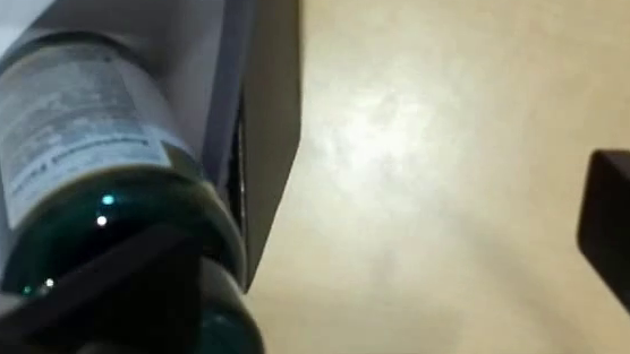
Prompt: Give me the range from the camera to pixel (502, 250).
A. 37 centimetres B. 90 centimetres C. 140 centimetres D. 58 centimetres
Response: A

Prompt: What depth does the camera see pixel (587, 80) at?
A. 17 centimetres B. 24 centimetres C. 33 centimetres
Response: C

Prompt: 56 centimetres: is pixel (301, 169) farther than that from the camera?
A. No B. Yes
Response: A

